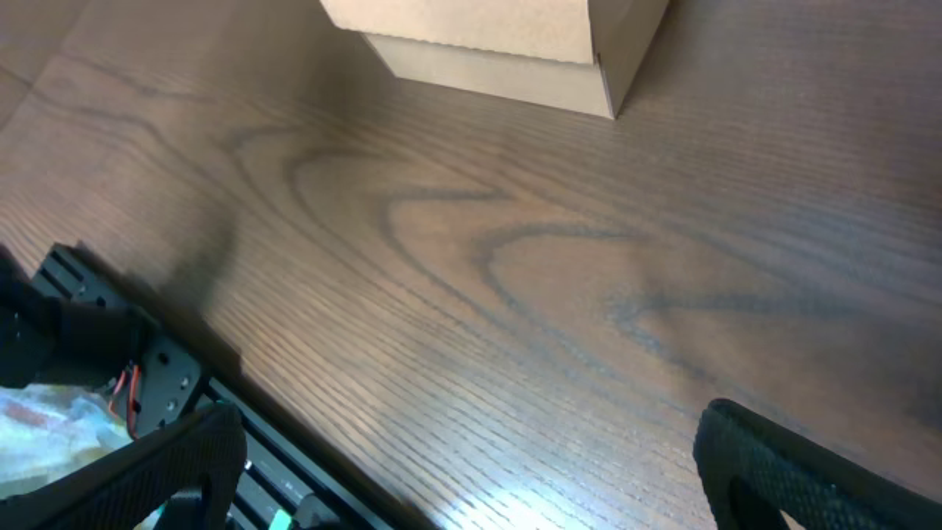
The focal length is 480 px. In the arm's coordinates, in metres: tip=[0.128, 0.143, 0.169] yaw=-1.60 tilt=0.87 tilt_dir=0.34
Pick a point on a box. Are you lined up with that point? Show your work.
Box: pixel (548, 52)
Where the gripper would land if lowered vertically: (603, 444)
Error right in the image ≈ 0.000 m
Error up in the image ≈ 0.196 m
Image right, in the arm's axes = (cos(yaw), sin(yaw)) = (cos(-1.60), sin(-1.60)) = (-0.029, -1.000)
Image up, in the arm's axes = (-sin(yaw), cos(yaw)) = (1.000, -0.029)
Move = error right × image right + error up × image up = 0.000 × (-0.029, -1.000) + 0.196 × (1.000, -0.029) = (0.196, -0.006) m
New position = tip + move = (0.128, 0.143) + (0.196, -0.006) = (0.324, 0.137) m
Distance to move = √(0.196² + (-0.006)²) = 0.196 m
Lined up (within 0.02 m)? 0.196 ≥ 0.02, so no
